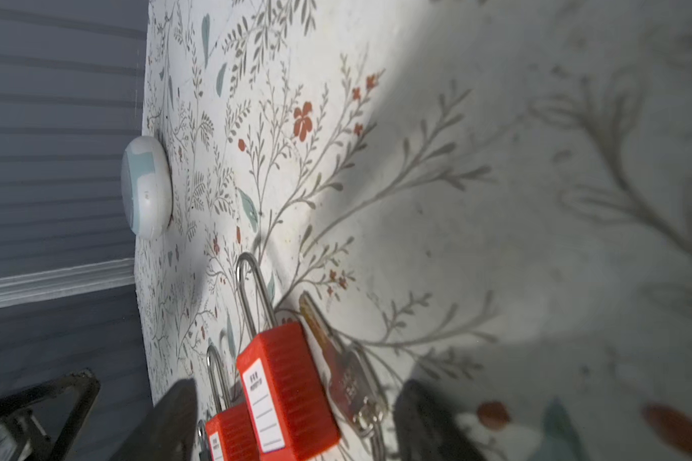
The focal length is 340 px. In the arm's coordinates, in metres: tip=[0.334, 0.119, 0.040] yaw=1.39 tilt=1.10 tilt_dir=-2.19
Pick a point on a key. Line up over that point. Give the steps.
Key: pixel (356, 394)
Spot straight below the gripper: (373, 369)
Gap right in the picture ≈ -0.009 m
Gap up in the picture ≈ -0.013 m
Picture right, in the arm's axes = (cos(yaw), sin(yaw)) = (cos(1.39), sin(1.39)) = (0.180, 0.984)
Picture up, in the arm's axes = (-sin(yaw), cos(yaw)) = (-0.984, 0.180)
Move = gap right × picture right + gap up × picture up = -0.009 × (0.180, 0.984) + (-0.013) × (-0.984, 0.180) = (0.011, -0.011) m
Goal = tip + move = (0.334, 0.119) + (0.011, -0.011) = (0.345, 0.108) m
Length of the move = √(0.011² + (-0.011)²) = 0.016 m
Lined up before the move (within 0.02 m)? 0.016 < 0.02, so yes
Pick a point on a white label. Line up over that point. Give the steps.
White label: pixel (256, 382)
Spot straight below the gripper: (373, 369)
Gap right in the picture ≈ -0.051 m
Gap up in the picture ≈ -0.023 m
Picture right, in the arm's axes = (cos(yaw), sin(yaw)) = (cos(1.39), sin(1.39)) = (0.180, 0.984)
Picture up, in the arm's axes = (-sin(yaw), cos(yaw)) = (-0.984, 0.180)
Move = gap right × picture right + gap up × picture up = -0.051 × (0.180, 0.984) + (-0.023) × (-0.984, 0.180) = (0.013, -0.054) m
Goal = tip + move = (0.334, 0.119) + (0.013, -0.054) = (0.347, 0.065) m
Length of the move = √(0.013² + (-0.054)²) = 0.056 m
Lined up before the move (within 0.02 m)? 0.056 ≥ 0.02, so no
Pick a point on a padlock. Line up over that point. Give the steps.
Padlock: pixel (296, 430)
Spot straight below the gripper: (373, 369)
Gap right in the picture ≈ -0.024 m
Gap up in the picture ≈ -0.029 m
Picture right, in the arm's axes = (cos(yaw), sin(yaw)) = (cos(1.39), sin(1.39)) = (0.180, 0.984)
Picture up, in the arm's axes = (-sin(yaw), cos(yaw)) = (-0.984, 0.180)
Move = gap right × picture right + gap up × picture up = -0.024 × (0.180, 0.984) + (-0.029) × (-0.984, 0.180) = (0.024, -0.029) m
Goal = tip + move = (0.334, 0.119) + (0.024, -0.029) = (0.358, 0.090) m
Length of the move = √(0.024² + (-0.029)²) = 0.038 m
Lined up before the move (within 0.02 m)? 0.038 ≥ 0.02, so no
